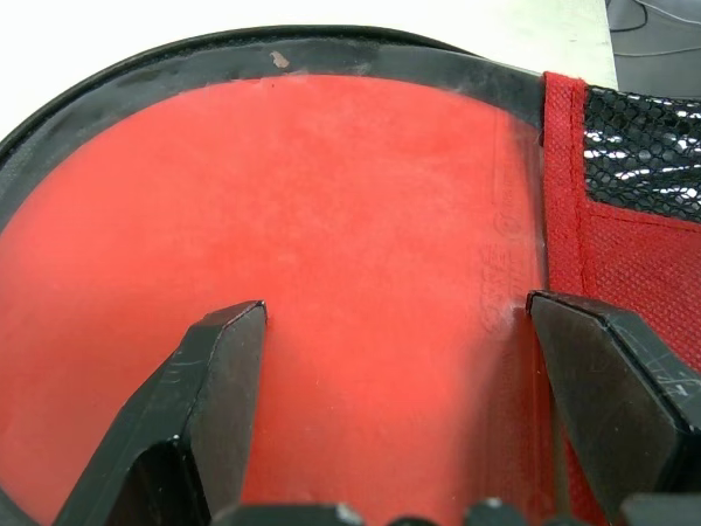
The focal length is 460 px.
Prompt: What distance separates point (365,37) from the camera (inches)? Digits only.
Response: 6.4

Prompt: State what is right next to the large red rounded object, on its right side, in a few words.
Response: A red fabric item with black mesh

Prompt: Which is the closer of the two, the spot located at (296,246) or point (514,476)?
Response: point (514,476)

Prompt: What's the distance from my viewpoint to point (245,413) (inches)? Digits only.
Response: 3.4

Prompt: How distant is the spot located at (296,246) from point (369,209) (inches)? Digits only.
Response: 0.9

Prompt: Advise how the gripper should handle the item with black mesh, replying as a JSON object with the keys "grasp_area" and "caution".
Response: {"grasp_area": "the red fabric edging", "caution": "avoid snagging the mesh on the gripper's fingertips"}

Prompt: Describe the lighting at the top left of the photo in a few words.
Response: Very bright, washed out to white

